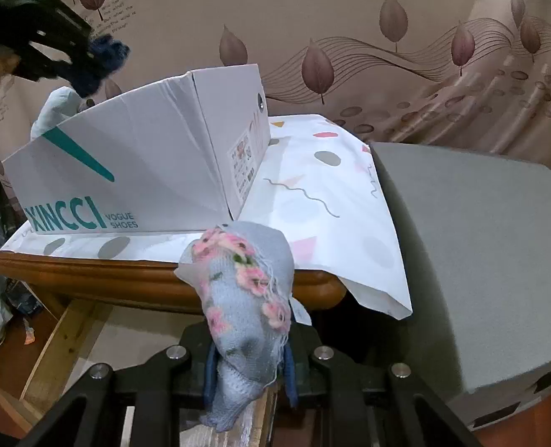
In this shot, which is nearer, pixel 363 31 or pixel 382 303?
pixel 382 303

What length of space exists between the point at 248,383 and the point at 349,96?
0.476 metres

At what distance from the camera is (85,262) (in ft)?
0.567

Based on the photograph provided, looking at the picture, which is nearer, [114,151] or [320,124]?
[114,151]

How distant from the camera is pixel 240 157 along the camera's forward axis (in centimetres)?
20.8

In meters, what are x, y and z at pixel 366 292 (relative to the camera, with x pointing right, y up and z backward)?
(0.059, -0.043, -0.154)

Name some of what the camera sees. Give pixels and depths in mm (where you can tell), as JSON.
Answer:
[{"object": "patterned white cloth", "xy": [329, 196], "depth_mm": 214}, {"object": "box", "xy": [153, 167], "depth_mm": 159}, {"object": "grey slab", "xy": [483, 247]}, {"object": "wooden table", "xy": [106, 275], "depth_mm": 167}, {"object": "open wooden drawer", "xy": [60, 342], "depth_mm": 280}]

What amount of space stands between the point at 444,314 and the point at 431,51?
0.425 meters

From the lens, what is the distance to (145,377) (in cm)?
5.9

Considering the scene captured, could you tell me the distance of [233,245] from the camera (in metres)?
0.098

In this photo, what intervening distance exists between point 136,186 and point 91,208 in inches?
2.62

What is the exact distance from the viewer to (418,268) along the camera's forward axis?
19.2 cm

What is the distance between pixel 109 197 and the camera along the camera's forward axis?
0.587ft

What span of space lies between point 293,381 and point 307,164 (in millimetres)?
227

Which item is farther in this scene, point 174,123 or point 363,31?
point 363,31

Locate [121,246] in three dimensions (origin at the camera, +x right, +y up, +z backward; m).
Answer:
(-0.123, -0.018, -0.180)

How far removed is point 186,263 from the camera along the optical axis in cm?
10.3

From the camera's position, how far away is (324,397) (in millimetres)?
63
